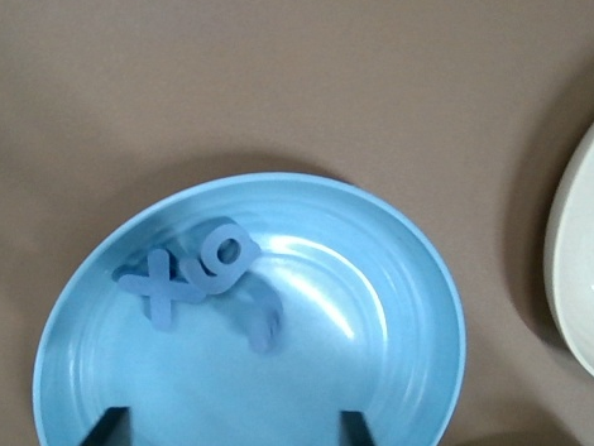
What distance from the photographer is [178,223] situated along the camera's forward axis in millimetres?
199

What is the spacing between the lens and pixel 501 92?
9.51 inches

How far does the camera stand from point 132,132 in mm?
199

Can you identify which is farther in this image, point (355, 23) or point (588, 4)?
point (588, 4)

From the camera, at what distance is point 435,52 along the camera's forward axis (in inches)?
8.98

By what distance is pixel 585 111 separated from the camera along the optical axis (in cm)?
25.7

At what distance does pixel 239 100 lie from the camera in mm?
209

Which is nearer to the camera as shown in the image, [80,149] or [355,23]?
[80,149]

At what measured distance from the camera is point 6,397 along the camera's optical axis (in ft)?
0.683

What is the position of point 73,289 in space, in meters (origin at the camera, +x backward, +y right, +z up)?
(-0.180, -0.085, -0.026)

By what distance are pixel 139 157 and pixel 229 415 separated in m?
0.131

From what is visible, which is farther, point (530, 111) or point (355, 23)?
point (530, 111)

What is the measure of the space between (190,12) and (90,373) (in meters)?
0.157

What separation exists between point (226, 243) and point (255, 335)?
50 mm

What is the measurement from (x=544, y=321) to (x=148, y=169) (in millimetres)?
230

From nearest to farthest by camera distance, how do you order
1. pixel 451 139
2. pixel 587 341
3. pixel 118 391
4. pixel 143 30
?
pixel 143 30 → pixel 118 391 → pixel 451 139 → pixel 587 341

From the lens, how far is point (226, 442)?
0.783 ft

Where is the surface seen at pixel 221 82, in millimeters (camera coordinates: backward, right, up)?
(-205, -31, 58)

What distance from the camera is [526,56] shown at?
24.1 cm

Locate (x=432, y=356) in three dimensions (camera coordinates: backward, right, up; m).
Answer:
(-0.245, 0.068, -0.067)

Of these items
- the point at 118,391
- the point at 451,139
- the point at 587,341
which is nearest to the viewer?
the point at 118,391

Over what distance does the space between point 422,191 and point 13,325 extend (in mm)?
197

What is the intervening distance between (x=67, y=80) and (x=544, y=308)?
0.871 ft
